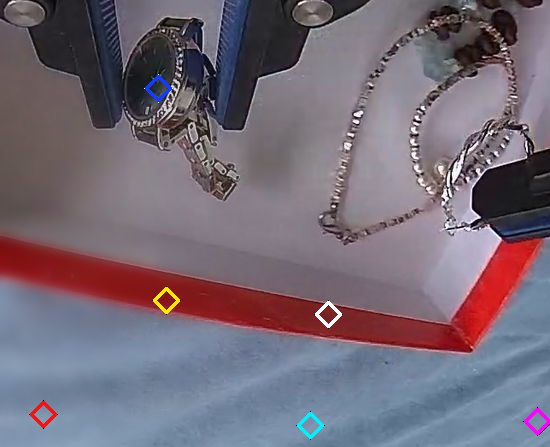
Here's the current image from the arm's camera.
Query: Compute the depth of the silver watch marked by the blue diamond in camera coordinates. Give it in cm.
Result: Approximately 10.7 cm.
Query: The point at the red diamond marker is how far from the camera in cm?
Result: Approximately 18.5 cm.
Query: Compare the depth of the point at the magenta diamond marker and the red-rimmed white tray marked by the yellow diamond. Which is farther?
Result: The point at the magenta diamond marker.
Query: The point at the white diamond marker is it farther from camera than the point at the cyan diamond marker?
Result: No.
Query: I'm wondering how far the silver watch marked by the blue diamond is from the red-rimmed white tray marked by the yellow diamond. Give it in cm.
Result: Approximately 5.5 cm.
